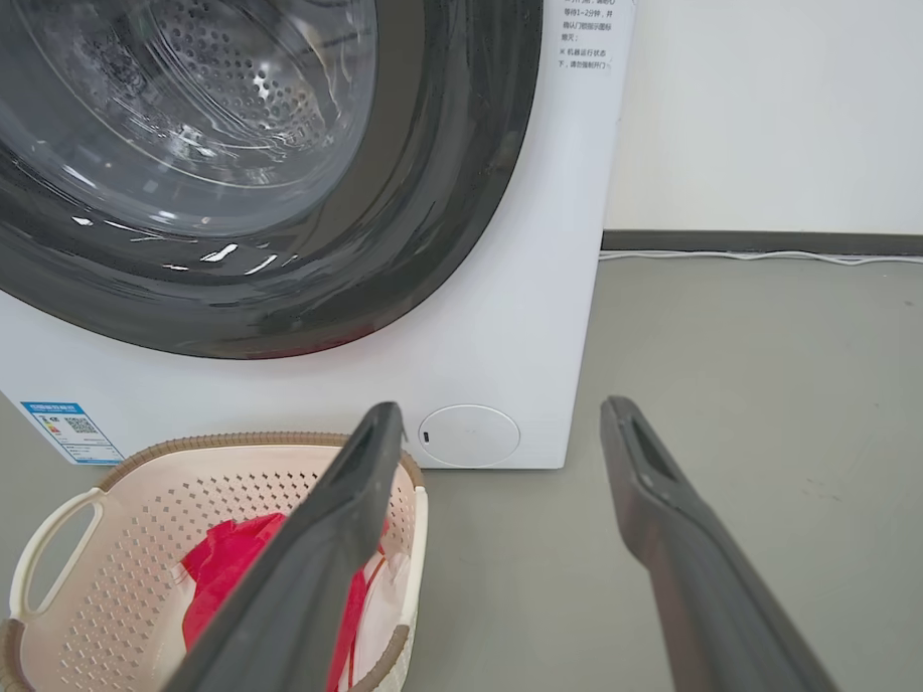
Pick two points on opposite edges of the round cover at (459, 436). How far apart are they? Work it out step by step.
Real size ≈ 10.1 cm
Edges: (420, 436), (519, 436)
Apparent size = 519 - 420 = 99 px
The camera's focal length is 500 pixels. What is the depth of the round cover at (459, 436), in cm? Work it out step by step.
Distance = focal length * real size / apparent size = 500 * 10.1 / 99 = 51.0 cm
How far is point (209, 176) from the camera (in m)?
0.377
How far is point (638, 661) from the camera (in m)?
0.409
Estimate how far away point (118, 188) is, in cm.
37.7
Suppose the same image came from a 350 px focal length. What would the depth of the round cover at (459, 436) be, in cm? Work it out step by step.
Distance = focal length * real size / apparent size = 350 * 10.1 / 99 = 35.7 cm
